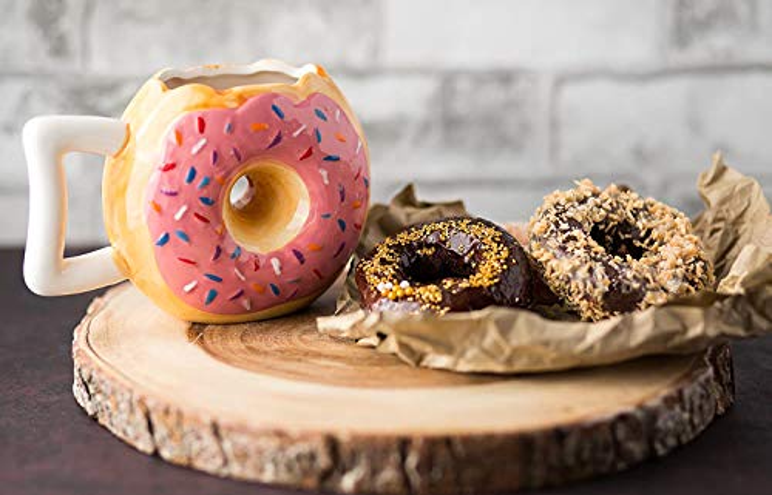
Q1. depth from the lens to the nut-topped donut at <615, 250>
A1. ~78.6 centimeters

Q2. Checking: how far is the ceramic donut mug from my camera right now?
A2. ~71.4 centimeters

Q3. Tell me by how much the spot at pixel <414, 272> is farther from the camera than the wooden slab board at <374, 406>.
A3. ~13.1 centimeters

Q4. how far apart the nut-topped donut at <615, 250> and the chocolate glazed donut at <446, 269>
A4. ~9.2 centimeters

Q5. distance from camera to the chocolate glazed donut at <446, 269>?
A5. ~75.7 centimeters

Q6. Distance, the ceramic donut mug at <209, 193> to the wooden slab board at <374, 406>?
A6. ~14.6 centimeters

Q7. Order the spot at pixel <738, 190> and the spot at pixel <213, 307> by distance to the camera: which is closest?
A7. the spot at pixel <213, 307>

